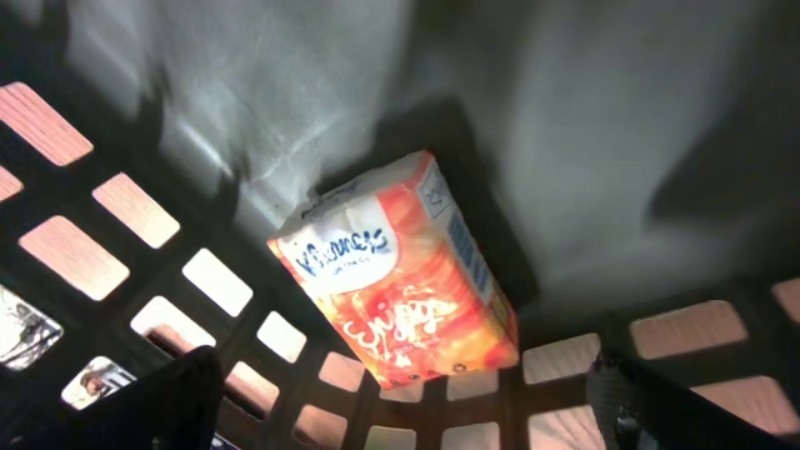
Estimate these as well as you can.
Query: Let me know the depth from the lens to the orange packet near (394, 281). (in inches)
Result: 5
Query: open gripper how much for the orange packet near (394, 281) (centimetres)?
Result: 5
